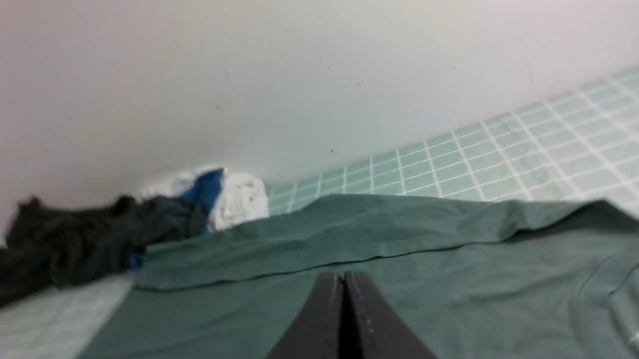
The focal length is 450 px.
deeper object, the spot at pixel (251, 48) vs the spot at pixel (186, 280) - the spot at pixel (251, 48)
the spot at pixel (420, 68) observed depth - 0.721 meters
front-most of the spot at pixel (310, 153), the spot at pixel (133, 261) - the spot at pixel (133, 261)
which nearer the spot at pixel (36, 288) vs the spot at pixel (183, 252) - the spot at pixel (183, 252)
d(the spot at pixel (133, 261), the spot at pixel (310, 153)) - 0.343 meters
